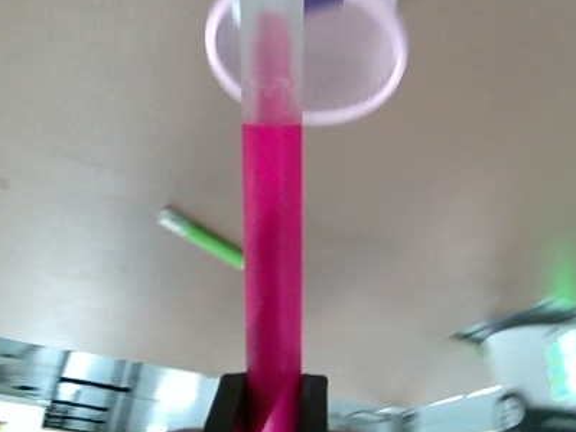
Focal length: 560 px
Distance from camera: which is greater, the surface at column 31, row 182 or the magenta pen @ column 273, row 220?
the surface at column 31, row 182
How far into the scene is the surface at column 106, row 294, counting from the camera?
85.2cm
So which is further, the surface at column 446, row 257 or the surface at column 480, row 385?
the surface at column 480, row 385
